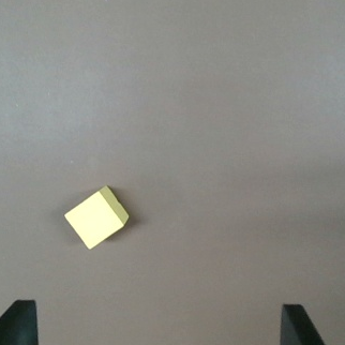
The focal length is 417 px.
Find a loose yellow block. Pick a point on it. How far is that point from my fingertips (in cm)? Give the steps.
Where the fingertips would meet: at (159, 326), depth: about 16.4 cm
Loose yellow block: at (97, 217), depth: about 56.7 cm
Forward = object depth - fingertip depth = 56.7 - 16.4 = 40.3 cm
Right of the fingertips: about -11.0 cm
Down from the fingertips: about 0.2 cm
Distance = sqrt(forward^2 + right^2 + down^2) = sqrt(40.3^2 + (-11.0)^2 + 0.2^2) = 41.8 cm
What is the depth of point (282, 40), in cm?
61.2
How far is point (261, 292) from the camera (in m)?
0.648
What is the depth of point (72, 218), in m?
0.567
